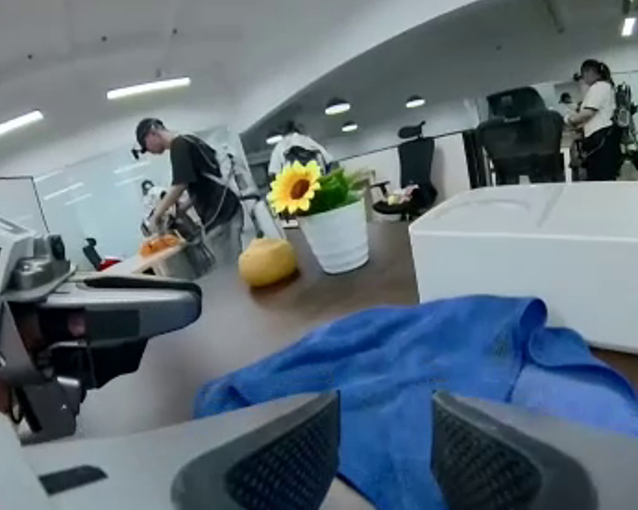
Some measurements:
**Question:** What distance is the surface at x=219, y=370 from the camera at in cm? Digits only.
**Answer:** 27

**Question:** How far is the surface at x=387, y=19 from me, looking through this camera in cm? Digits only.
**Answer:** 224

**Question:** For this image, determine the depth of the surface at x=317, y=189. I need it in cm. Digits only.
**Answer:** 37

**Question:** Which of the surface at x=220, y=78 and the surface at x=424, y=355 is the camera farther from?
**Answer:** surface at x=220, y=78

